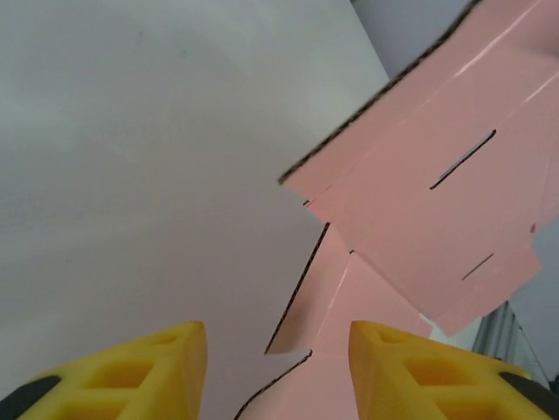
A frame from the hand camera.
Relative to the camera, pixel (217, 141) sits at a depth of 30cm.
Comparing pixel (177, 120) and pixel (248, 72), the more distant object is pixel (248, 72).
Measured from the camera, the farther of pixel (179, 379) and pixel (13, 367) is pixel (13, 367).
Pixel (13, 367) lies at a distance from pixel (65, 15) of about 23cm.
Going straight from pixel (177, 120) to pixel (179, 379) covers 24cm.
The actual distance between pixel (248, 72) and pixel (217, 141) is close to 12cm.
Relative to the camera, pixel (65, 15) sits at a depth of 24cm.
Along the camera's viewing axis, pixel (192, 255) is 24cm out.
